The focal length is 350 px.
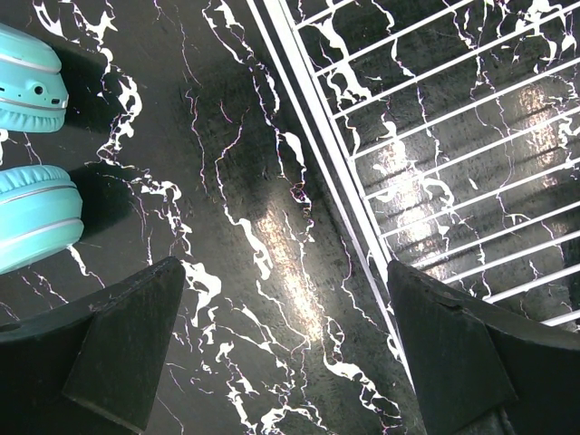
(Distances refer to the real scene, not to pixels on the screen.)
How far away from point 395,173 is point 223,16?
0.537ft

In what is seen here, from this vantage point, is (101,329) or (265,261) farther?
(265,261)

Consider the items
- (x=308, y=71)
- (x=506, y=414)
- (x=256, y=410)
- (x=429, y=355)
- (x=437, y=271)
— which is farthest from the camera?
(x=256, y=410)

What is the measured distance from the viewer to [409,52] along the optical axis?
24.0cm

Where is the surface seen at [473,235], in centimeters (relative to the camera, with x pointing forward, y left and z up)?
(26.7, -13.8, -1.1)

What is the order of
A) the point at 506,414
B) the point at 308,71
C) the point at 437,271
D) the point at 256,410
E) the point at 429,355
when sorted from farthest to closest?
the point at 256,410 > the point at 437,271 > the point at 308,71 > the point at 429,355 > the point at 506,414

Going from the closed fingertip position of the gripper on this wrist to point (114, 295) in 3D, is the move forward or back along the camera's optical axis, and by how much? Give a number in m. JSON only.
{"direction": "back", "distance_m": 0.052}

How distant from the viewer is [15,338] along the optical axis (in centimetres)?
6.1

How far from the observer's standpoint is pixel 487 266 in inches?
10.70

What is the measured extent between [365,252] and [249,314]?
107mm

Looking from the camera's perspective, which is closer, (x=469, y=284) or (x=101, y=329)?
(x=101, y=329)

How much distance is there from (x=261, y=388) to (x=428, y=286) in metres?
0.24

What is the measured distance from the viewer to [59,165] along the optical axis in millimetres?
271

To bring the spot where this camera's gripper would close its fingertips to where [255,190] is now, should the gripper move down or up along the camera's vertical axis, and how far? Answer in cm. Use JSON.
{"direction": "up", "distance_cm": 4.2}

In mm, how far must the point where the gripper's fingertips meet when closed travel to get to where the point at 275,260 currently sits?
131

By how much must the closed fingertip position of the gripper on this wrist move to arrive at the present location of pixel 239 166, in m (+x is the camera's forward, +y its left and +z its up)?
(0.115, 0.037, 0.060)

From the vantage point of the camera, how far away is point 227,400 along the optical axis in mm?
311

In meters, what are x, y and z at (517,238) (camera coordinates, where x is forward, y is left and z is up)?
(0.266, -0.172, -0.014)

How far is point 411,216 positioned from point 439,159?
4.5 centimetres

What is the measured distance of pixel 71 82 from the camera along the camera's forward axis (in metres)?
0.26

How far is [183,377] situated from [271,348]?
0.08 meters

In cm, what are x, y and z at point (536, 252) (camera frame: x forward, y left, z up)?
(26.7, -18.8, -2.4)

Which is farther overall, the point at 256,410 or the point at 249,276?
the point at 256,410

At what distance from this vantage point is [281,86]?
25.0 cm

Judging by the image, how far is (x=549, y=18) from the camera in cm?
23.1

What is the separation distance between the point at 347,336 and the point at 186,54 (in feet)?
0.82

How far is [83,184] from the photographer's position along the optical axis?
273mm
